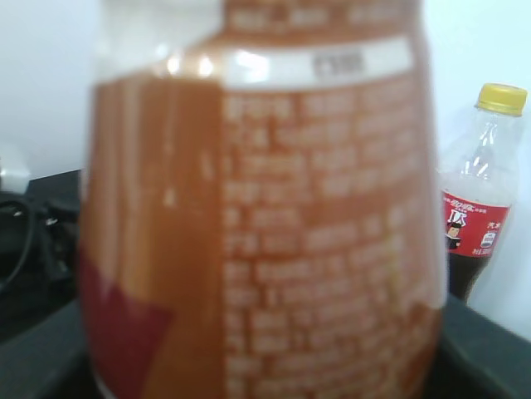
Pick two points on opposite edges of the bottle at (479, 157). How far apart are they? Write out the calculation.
True size ≈ 17.2 cm
Opposite edges: (467, 295), (487, 84)
Apparent size = √((487 - 467)² + (295 - 84)²) = 212 px
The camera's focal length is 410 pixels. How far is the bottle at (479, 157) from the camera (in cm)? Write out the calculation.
Distance = focal length × true size / apparent size = 410 × 17.2 / 212 = 33.3 cm
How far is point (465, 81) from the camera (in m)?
0.347
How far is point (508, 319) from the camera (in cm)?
36.7
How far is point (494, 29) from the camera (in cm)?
32.8
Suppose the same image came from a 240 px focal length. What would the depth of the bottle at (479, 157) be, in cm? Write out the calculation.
Distance = focal length × true size / apparent size = 240 × 17.2 / 212 = 19.5 cm
